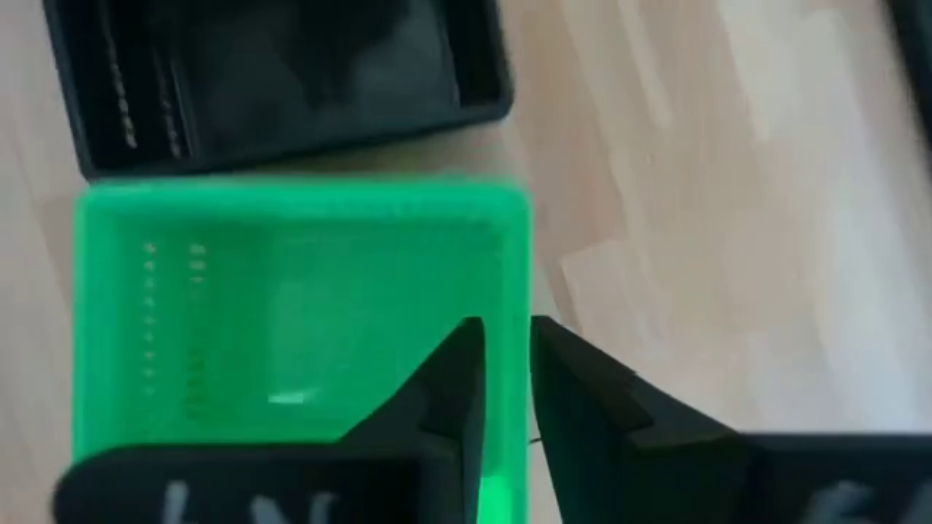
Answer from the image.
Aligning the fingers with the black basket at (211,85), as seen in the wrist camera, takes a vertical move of 5.4 cm up.
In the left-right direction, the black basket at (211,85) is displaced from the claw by 12.9 cm left.
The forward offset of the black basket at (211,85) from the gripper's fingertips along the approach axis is 13.5 cm.
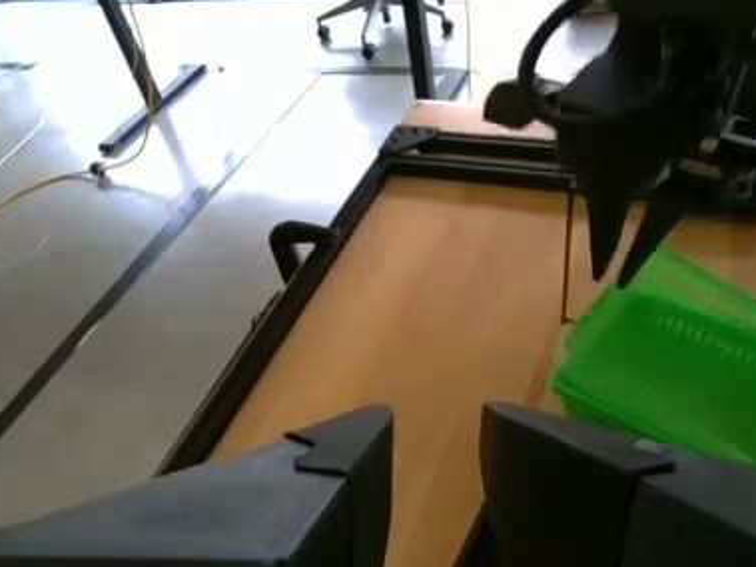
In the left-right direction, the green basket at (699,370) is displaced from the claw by 21.5 cm right.
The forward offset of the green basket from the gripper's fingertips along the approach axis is 31.5 cm.
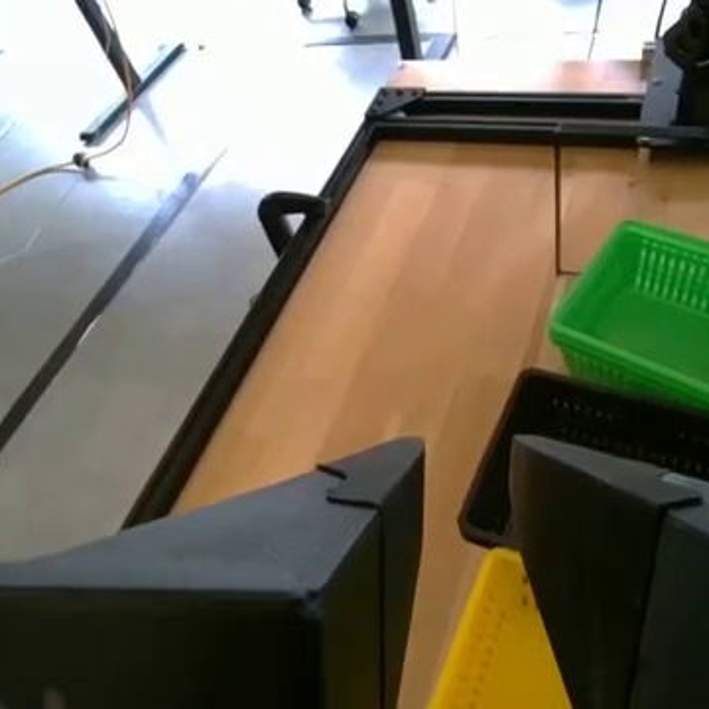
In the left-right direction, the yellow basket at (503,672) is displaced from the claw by 4.1 cm right.
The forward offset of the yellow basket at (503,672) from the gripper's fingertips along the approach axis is 17.0 cm.
